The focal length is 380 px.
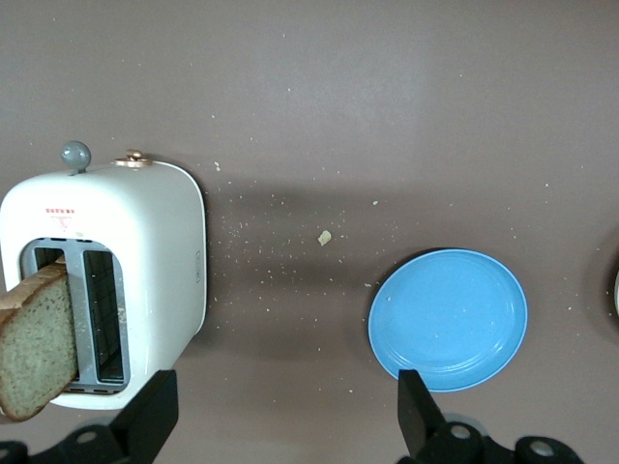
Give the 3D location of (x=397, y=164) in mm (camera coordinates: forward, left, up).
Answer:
(442, -99, 84)

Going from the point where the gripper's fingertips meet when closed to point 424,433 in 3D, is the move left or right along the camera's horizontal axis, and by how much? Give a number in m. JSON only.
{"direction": "right", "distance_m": 0.044}

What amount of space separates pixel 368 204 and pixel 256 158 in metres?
0.145

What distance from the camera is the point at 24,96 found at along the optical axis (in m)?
0.431

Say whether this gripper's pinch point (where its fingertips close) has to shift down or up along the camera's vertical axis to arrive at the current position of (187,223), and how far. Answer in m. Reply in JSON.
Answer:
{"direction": "up", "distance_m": 0.075}

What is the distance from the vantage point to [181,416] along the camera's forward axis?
1.781 ft

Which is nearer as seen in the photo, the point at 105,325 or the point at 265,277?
the point at 105,325

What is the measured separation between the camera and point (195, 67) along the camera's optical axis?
419mm

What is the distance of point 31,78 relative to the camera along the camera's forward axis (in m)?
0.426

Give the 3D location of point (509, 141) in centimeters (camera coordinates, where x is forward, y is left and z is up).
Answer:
(43.2, -22.8, 11.0)

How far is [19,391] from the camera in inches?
10.89

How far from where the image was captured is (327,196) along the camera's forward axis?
454 millimetres

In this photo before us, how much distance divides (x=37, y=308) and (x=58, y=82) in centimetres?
28.1

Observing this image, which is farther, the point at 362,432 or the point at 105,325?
the point at 362,432

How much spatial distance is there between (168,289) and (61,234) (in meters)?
0.100

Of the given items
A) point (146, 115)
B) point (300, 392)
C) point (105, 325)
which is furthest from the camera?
point (300, 392)

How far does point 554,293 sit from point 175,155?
1.661 feet

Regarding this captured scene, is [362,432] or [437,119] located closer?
[437,119]

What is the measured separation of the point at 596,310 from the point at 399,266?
26.7 centimetres

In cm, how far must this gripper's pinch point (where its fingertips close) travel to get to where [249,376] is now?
39.0

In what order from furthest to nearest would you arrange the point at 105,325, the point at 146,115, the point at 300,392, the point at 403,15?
the point at 300,392
the point at 146,115
the point at 403,15
the point at 105,325

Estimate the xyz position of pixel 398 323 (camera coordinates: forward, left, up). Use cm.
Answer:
(48.7, -11.2, -11.4)

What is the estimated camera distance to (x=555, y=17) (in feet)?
1.305

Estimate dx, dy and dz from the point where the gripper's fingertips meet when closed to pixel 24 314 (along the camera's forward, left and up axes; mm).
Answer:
(114, 205, 3)

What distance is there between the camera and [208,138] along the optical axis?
1.441ft

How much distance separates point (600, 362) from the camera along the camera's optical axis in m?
0.503

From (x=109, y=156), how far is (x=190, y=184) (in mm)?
113
